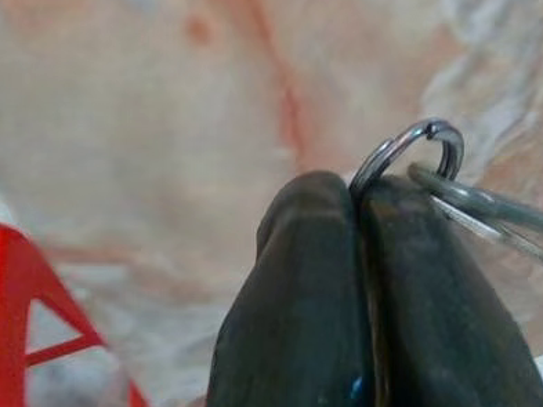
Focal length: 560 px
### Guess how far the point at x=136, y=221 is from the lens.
Somewhere near 28.9cm.

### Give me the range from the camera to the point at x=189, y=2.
It's about 21.3cm away.

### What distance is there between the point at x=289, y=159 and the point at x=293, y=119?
It's about 2.5cm.

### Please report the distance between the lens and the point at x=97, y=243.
Roughly 29.3cm from the viewpoint.

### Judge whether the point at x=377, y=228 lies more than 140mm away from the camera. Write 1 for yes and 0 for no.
0

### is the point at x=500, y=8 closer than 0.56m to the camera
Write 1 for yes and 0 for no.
1

